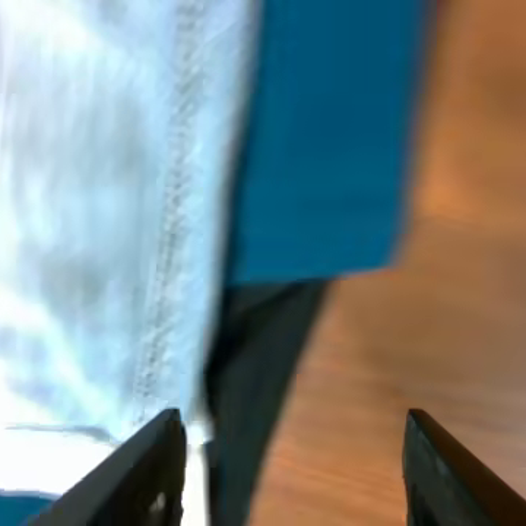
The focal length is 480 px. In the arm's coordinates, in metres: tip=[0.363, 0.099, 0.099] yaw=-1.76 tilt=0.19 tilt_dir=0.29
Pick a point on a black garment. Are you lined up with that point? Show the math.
Black garment: pixel (269, 311)
Spot straight below the gripper: (317, 282)
Gap right in the picture: about -0.020 m
Gap up in the picture: about -0.015 m
Picture right, in the arm's axes = (cos(yaw), sin(yaw)) = (cos(-1.76), sin(-1.76)) = (-0.188, -0.982)
Picture up, in the arm's axes = (-sin(yaw), cos(yaw)) = (0.982, -0.188)
Move = gap right * picture right + gap up * picture up = -0.020 * (-0.188, -0.982) + (-0.015) * (0.982, -0.188) = (-0.011, 0.022) m
New position = tip + move = (0.363, 0.099) + (-0.011, 0.022) = (0.352, 0.121) m
Length of the move = sqrt((-0.011)^2 + 0.022^2) = 0.025 m
Lined up (within 0.02 m)? 0.025 >= 0.02, so no
